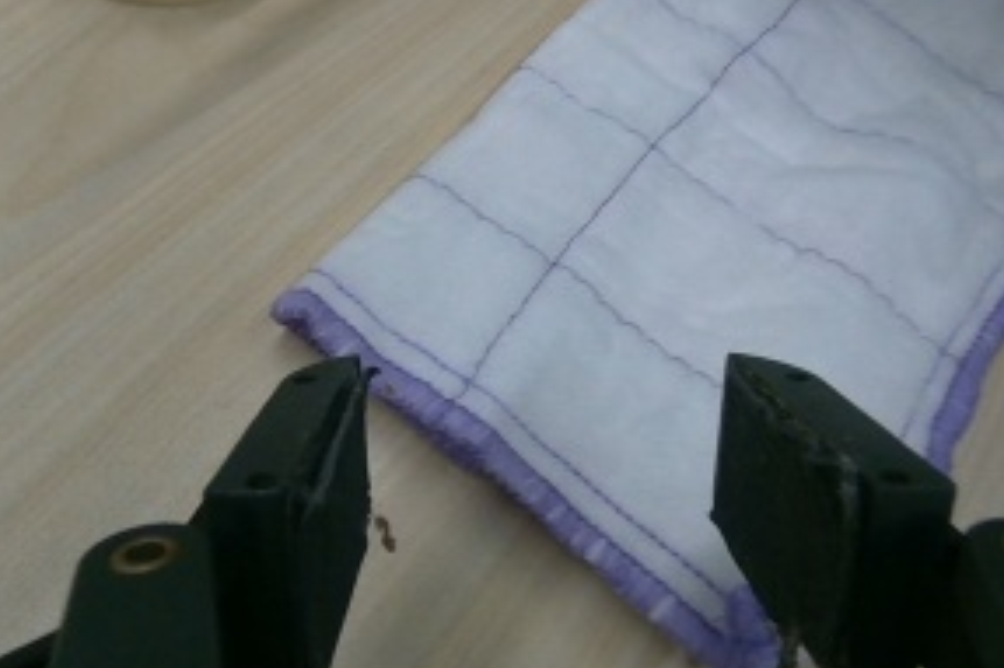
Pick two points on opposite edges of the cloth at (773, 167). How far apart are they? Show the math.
True span: about 13.5 cm
Edges: (574, 15), (1002, 342)
Apparent span = sqrt((1002 - 574)^2 + (342 - 15)^2) = 539 px
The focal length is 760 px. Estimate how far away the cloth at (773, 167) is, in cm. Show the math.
Distance from the camera = focal length * true span / apparent span = 760 * 13.5 / 539 = 19.0 cm
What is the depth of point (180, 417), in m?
0.153
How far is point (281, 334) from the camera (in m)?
0.163
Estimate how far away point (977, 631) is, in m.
0.061
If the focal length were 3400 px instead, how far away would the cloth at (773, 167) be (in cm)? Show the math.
Distance from the camera = focal length * true span / apparent span = 3400 * 13.5 / 539 = 85.2 cm
